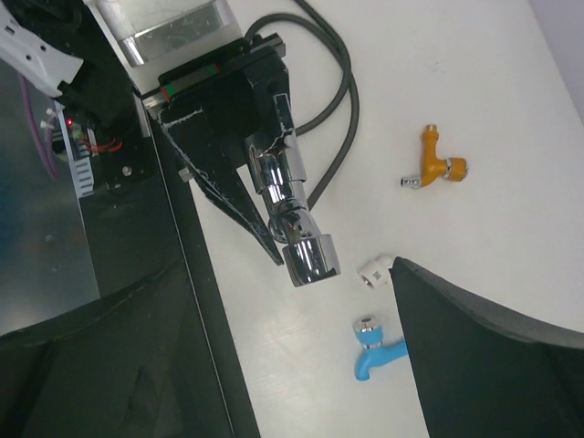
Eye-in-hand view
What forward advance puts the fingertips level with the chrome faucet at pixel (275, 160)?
Around 7.1 centimeters
